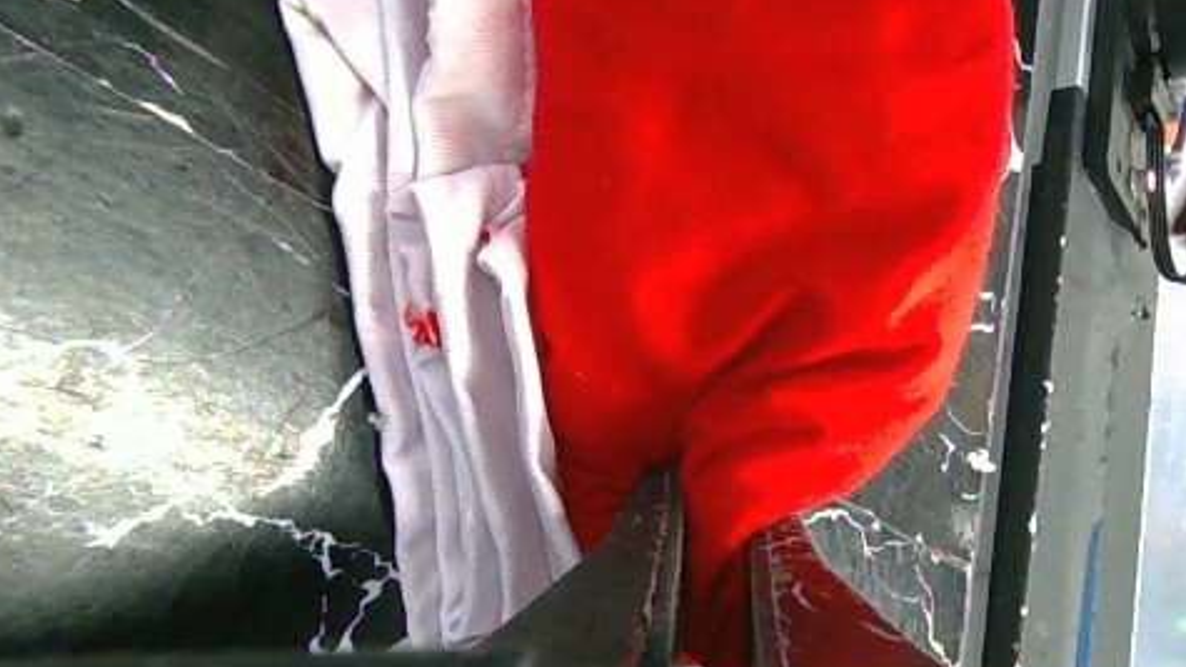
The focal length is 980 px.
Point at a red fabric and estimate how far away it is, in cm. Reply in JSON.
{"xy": [772, 116], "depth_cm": 11.5}
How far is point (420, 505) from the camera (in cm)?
13.8
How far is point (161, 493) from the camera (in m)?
0.110
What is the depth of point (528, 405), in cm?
12.7
